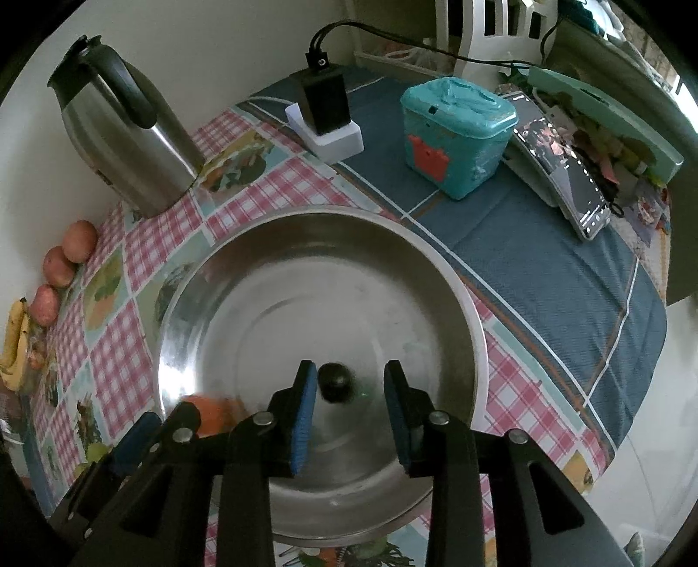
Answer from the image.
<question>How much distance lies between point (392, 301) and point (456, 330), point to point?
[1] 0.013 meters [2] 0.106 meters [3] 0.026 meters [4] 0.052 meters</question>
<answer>[4]</answer>
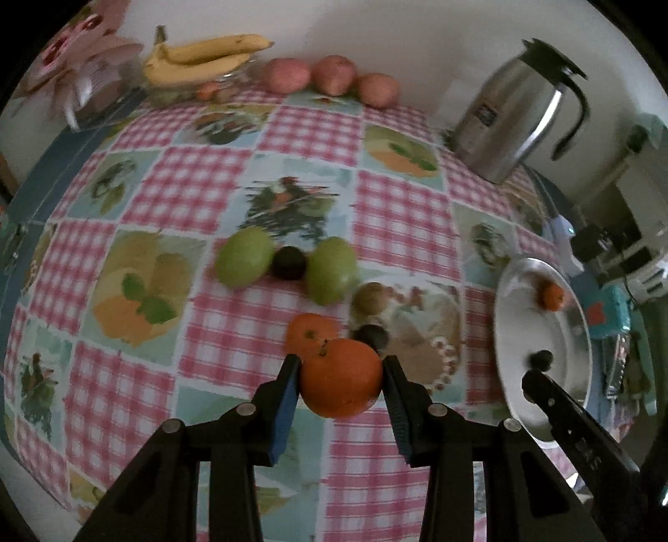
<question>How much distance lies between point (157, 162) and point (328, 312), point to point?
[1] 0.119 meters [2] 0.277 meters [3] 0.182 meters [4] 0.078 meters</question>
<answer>[2]</answer>
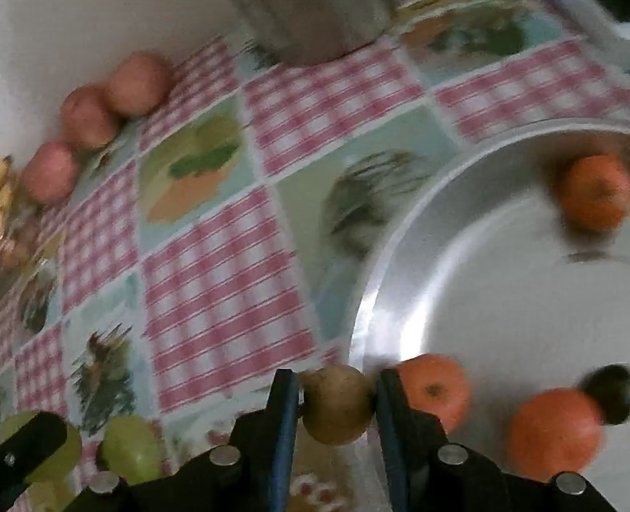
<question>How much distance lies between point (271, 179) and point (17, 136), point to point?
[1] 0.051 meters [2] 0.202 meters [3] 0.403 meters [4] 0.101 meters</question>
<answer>[3]</answer>
